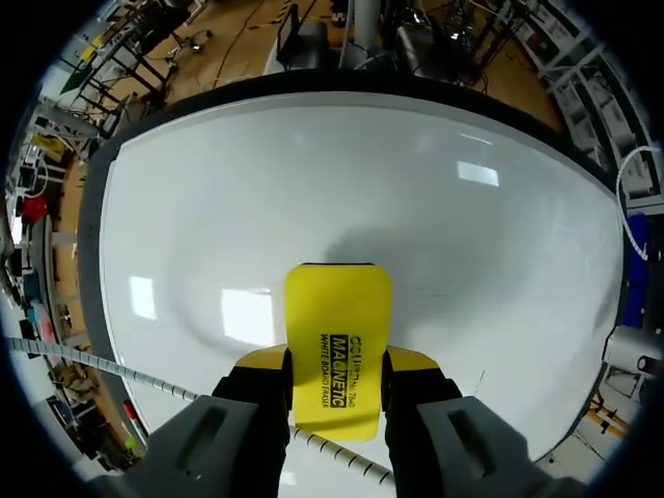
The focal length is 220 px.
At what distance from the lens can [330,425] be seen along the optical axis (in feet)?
0.29

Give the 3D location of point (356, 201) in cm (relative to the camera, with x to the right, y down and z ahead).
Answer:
(1.3, -3.6, 14.8)

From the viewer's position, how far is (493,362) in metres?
0.14

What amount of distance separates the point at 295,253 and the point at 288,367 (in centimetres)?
8.2

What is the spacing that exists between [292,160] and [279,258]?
0.239 feet

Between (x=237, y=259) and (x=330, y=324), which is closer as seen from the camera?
(x=330, y=324)

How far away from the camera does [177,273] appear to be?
15.4 centimetres

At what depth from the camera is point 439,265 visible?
146mm

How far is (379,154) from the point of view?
0.15m

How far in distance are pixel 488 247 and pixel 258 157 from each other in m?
0.19

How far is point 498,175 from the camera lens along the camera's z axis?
14.2cm

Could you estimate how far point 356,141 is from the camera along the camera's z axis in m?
0.15

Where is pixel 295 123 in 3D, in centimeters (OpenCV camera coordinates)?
(-3.3, -10.2, 14.8)

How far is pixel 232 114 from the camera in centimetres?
14.9

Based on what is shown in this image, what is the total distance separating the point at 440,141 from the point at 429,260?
96 millimetres

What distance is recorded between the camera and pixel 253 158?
0.491 feet

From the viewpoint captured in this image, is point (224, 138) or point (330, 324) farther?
point (224, 138)

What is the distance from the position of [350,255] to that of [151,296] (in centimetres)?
19.6

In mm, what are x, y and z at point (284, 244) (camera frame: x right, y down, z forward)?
(-37, -7, 150)

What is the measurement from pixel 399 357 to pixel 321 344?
1.40 inches

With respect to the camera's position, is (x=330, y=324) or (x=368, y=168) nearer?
(x=330, y=324)
